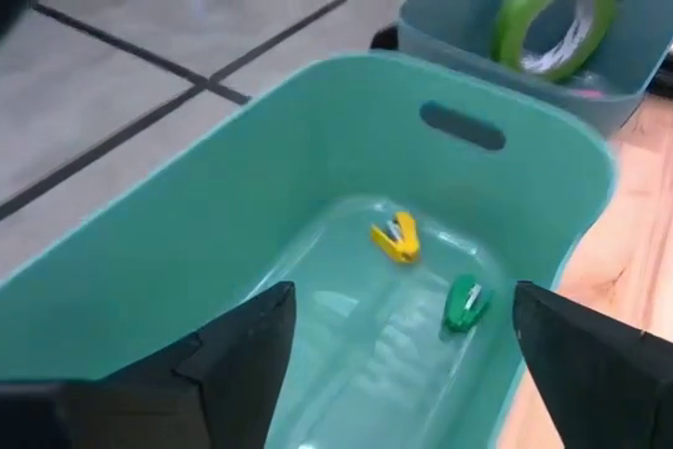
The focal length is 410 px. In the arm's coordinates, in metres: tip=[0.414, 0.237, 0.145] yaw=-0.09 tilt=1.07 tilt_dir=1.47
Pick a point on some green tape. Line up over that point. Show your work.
Green tape: pixel (555, 29)
Where the gripper would land: (385, 442)
Error right in the image ≈ 0.192 m
Error up in the image ≈ 0.393 m
Image right, in the arm's axes = (cos(yaw), sin(yaw)) = (cos(-0.09), sin(-0.09)) = (0.996, -0.090)
Image up, in the arm's axes = (-sin(yaw), cos(yaw)) = (0.090, 0.996)
Move = error right × image right + error up × image up = 0.192 × (0.996, -0.090) + 0.393 × (0.090, 0.996) = (0.227, 0.374) m
New position = tip + move = (0.414, 0.237) + (0.227, 0.374) = (0.641, 0.611) m
Distance to move = √(0.227² + 0.374²) = 0.437 m
Lined up before the move (within 0.02 m)? 0.437 ≥ 0.02, so no
